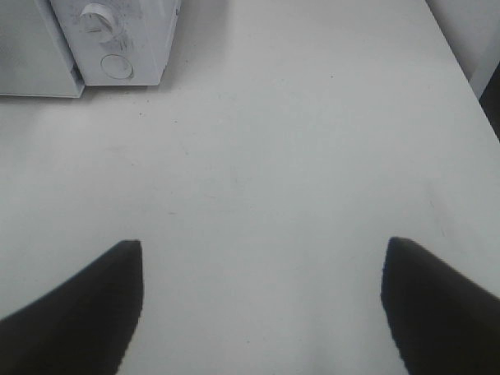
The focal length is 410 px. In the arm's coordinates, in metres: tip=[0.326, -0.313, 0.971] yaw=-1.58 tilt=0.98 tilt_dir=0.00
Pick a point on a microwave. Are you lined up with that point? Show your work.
Microwave: at (124, 22)
Spot straight below the gripper: below the image
Error right in the image ≈ -0.145 m
Error up in the image ≈ 0.340 m
Image right, in the arm's axes = (cos(yaw), sin(yaw)) = (cos(-1.58), sin(-1.58)) = (-0.009, -1.000)
Image up, in the arm's axes = (-sin(yaw), cos(yaw)) = (1.000, -0.009)
Move = error right × image right + error up × image up = -0.145 × (-0.009, -1.000) + 0.340 × (1.000, -0.009) = (0.341, 0.142) m
Goal = tip + move = (0.326, -0.313) + (0.341, 0.142) = (0.667, -0.171) m
Length of the move = √(0.341² + 0.142²) = 0.369 m
Lined up (within 0.02 m)? 0.369 ≥ 0.02, so no
